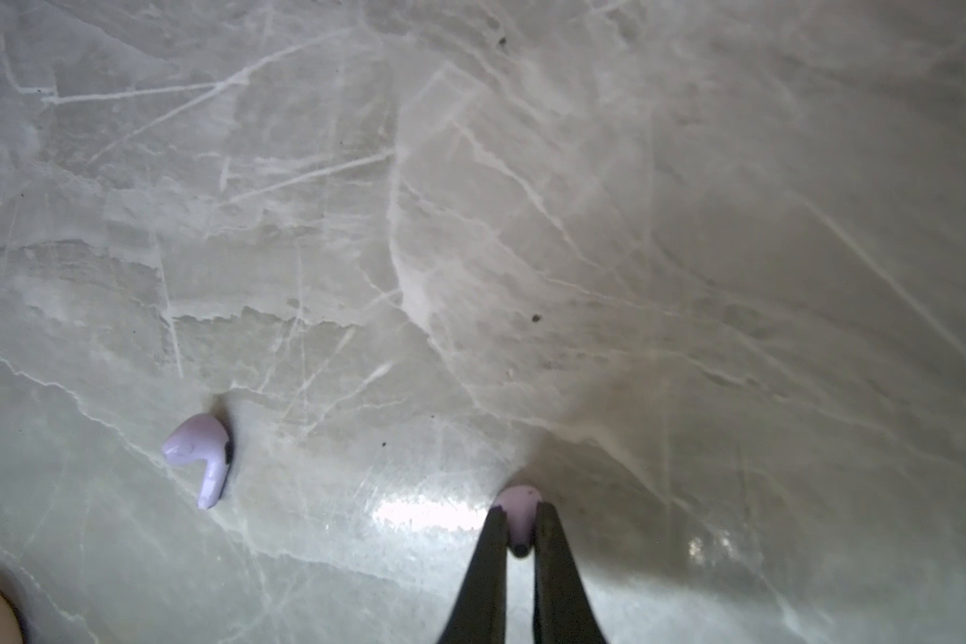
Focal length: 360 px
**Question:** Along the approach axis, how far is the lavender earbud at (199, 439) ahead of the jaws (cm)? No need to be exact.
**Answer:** 3 cm.

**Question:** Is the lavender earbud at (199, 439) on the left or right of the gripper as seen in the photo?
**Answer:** Left.

